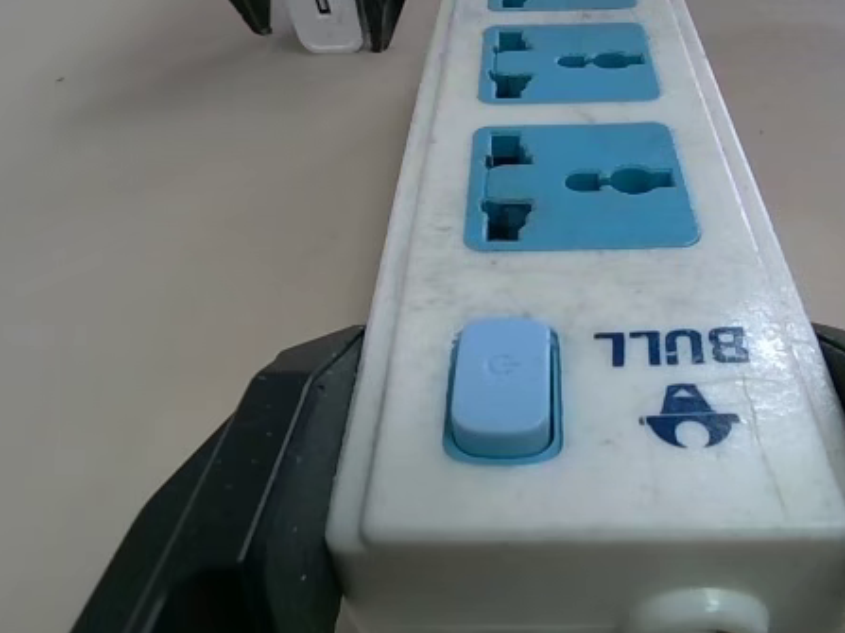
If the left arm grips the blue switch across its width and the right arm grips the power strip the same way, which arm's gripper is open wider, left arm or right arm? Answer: Right arm.
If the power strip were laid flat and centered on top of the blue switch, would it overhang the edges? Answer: Yes.
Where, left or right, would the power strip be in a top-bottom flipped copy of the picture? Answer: Right.
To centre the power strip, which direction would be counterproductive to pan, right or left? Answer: Left.
